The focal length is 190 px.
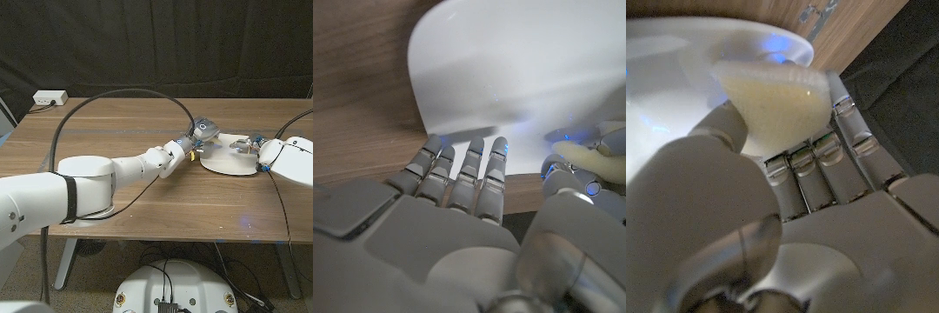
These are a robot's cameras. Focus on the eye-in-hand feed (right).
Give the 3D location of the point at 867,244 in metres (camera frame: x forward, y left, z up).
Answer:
(0.058, -0.027, -0.026)

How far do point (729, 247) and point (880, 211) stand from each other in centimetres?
4.9

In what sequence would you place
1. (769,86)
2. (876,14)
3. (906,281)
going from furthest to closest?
(876,14) > (769,86) > (906,281)

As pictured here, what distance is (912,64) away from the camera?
0.351m

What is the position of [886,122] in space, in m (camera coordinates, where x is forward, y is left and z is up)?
(0.443, -0.250, 0.074)

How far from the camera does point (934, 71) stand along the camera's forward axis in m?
0.331

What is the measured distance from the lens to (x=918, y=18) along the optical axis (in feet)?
1.032

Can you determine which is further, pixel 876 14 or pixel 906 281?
pixel 876 14

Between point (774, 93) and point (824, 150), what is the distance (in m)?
0.044

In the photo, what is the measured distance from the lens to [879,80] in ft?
1.339

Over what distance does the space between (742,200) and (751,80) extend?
0.057 metres

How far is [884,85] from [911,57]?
0.221ft

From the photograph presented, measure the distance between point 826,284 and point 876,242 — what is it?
0.020m

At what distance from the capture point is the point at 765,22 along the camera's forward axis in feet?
0.414

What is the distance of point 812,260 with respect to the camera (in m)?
0.059

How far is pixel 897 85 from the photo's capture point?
0.387m

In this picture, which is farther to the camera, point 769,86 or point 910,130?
point 910,130

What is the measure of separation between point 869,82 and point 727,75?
1.374 feet

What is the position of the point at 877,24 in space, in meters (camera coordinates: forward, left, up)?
(0.306, -0.156, 0.198)

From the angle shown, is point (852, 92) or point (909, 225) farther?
point (852, 92)

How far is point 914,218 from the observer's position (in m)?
0.058

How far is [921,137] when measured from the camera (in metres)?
0.398

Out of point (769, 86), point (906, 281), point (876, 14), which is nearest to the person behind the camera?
point (906, 281)
